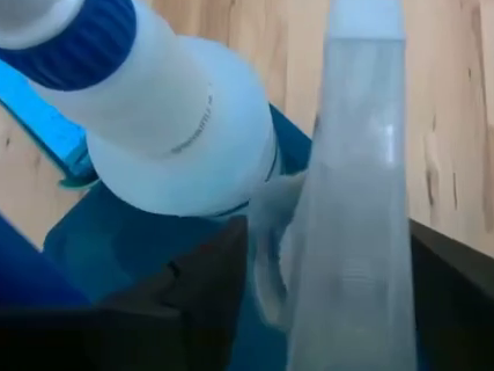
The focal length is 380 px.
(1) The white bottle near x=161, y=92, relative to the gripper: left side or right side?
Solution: The answer is left.
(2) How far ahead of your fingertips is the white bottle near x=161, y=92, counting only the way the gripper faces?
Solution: Roughly 2.2cm ahead of the tips.
